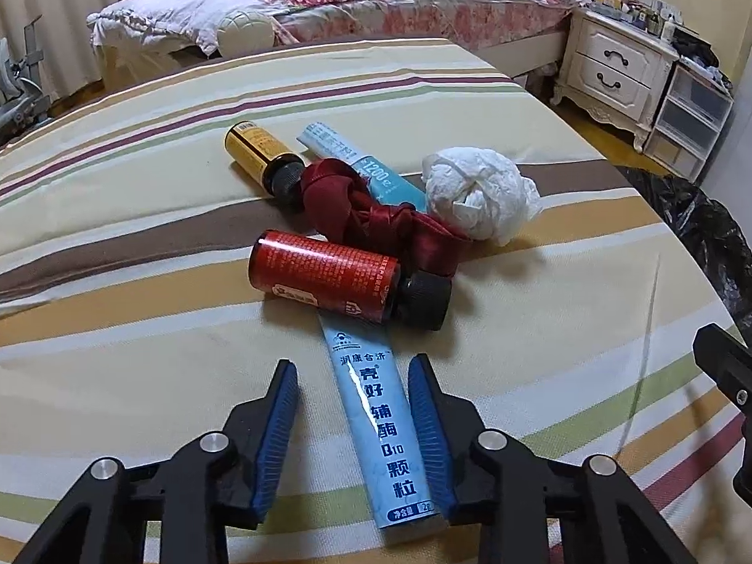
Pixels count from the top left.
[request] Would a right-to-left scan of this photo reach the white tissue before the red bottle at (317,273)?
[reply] yes
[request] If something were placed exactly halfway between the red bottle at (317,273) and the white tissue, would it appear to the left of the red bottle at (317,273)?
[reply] no
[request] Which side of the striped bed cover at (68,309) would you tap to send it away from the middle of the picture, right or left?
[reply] right
